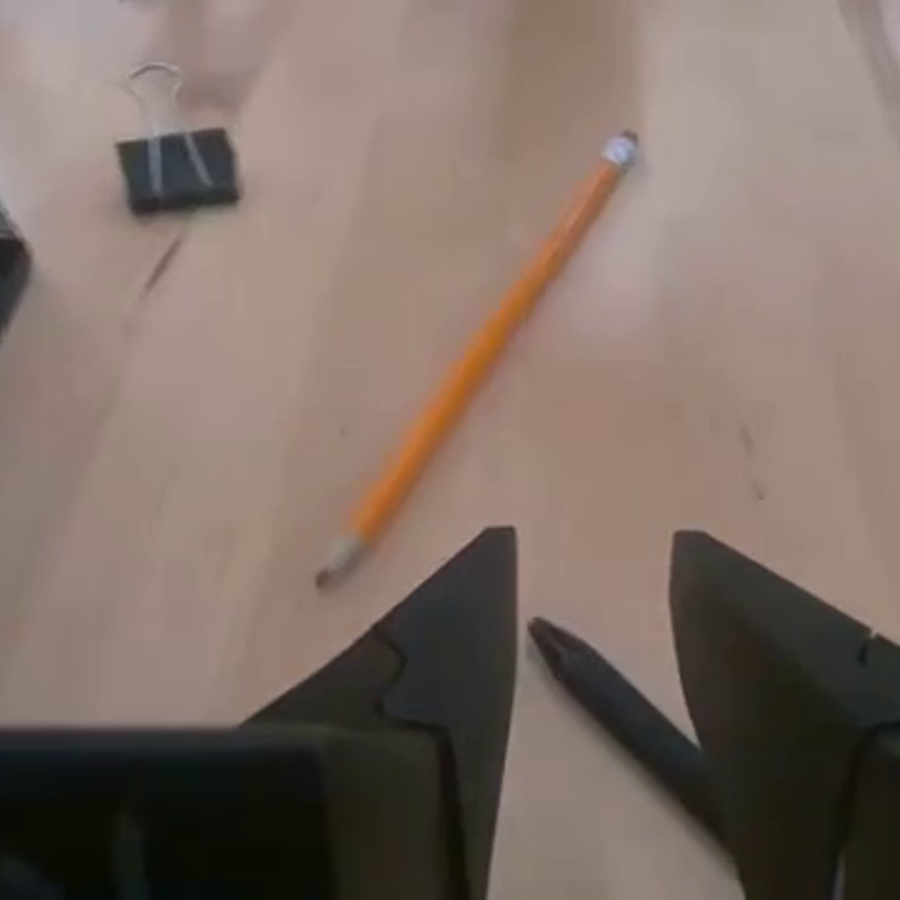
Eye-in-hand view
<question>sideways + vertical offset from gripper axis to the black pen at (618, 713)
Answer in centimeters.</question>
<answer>right: 0.9 centimeters / down: 5.0 centimeters</answer>
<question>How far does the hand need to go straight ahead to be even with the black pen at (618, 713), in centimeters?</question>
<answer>3.6 centimeters</answer>
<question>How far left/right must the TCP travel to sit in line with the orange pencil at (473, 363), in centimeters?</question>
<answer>left: 2.3 centimeters</answer>
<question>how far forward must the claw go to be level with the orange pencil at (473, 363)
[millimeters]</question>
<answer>112 millimeters</answer>
